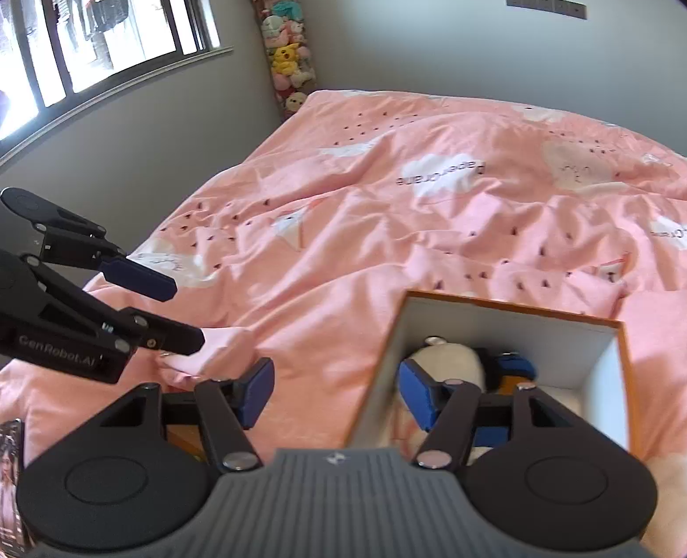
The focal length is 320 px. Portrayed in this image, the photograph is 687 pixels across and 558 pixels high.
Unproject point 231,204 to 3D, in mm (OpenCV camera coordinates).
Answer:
(-221, -149, 620)

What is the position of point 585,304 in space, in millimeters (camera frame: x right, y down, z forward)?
(288, 28, 315)

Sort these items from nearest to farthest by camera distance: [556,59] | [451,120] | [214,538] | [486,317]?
[214,538] < [486,317] < [451,120] < [556,59]

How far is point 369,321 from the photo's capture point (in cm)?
36.4

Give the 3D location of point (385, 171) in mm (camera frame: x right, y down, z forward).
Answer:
(82, -208, 618)

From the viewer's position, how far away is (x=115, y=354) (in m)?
0.108

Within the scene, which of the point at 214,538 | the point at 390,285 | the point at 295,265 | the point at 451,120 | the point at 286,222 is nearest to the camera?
the point at 214,538

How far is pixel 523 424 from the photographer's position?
0.212 ft

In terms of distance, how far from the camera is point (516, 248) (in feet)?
1.413

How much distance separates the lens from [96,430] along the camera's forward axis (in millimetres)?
52

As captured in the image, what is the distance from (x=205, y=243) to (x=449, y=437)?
542 mm

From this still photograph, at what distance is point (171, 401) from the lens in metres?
0.082

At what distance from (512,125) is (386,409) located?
616mm

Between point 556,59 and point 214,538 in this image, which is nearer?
point 214,538

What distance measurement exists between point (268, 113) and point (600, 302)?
1.975 meters

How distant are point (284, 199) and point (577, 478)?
0.608 metres

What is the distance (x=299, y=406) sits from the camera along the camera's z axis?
12.36 inches

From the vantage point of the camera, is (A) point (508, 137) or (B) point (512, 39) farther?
(B) point (512, 39)

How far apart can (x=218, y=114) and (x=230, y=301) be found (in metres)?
1.501

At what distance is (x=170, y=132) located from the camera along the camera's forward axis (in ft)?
4.306

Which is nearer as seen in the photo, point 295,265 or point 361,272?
point 361,272

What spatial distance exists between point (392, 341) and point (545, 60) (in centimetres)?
173.6

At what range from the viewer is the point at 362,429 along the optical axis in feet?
0.712
